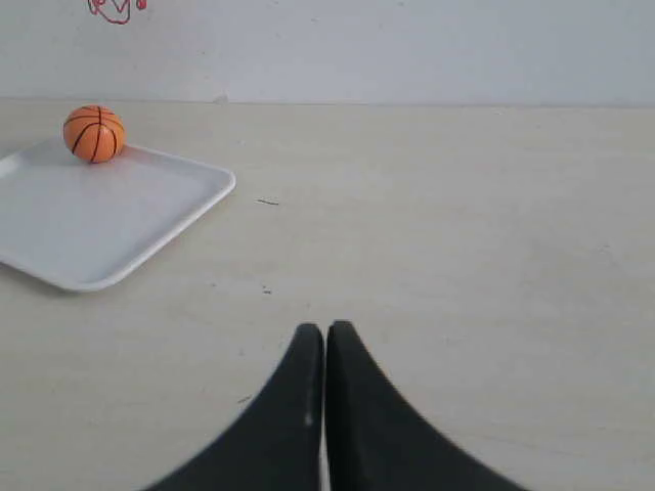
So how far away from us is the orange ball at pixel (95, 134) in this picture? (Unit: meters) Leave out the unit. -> 0.519
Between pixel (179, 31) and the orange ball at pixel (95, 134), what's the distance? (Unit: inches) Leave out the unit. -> 8.1
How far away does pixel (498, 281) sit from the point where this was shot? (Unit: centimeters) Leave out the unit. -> 38.8
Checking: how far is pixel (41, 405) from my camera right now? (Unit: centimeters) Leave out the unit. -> 30.6
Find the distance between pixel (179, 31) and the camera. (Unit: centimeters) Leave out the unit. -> 64.4
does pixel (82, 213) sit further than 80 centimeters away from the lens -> no
